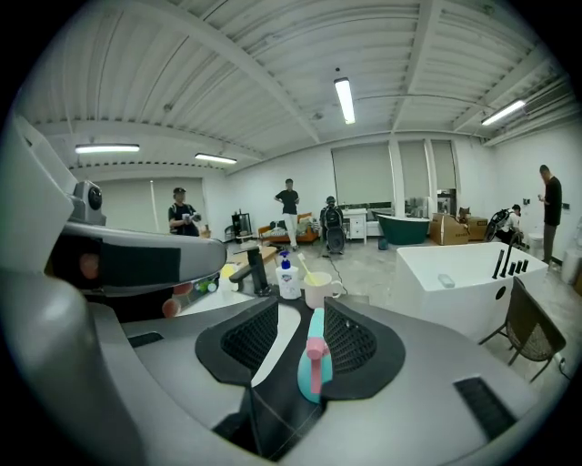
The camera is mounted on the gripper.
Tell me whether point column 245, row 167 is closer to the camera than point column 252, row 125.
no
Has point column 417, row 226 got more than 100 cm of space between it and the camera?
yes
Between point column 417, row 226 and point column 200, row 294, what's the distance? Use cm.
344 cm
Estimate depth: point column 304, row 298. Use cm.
42 cm
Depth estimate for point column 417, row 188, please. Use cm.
267 cm
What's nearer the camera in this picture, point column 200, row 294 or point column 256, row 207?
point column 200, row 294
